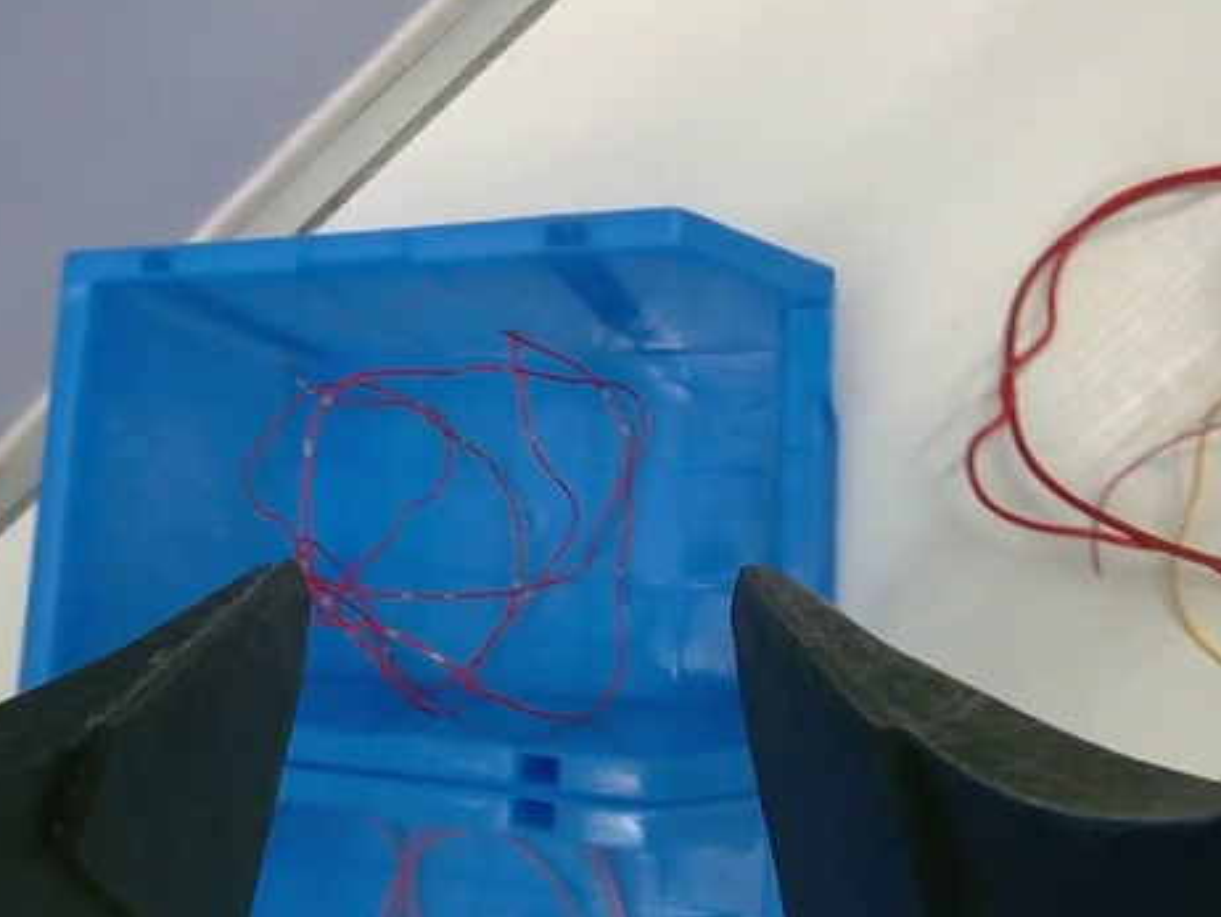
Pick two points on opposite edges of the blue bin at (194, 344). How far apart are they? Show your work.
Actual size ≈ 24.3 cm
Edge pixels: (44, 495), (834, 512)
Size in the image = sqrt((834 - 44)^2 + (512 - 495)^2) = 790 px
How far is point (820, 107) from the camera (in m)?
0.375
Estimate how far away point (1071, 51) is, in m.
0.349
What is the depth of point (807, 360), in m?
0.310
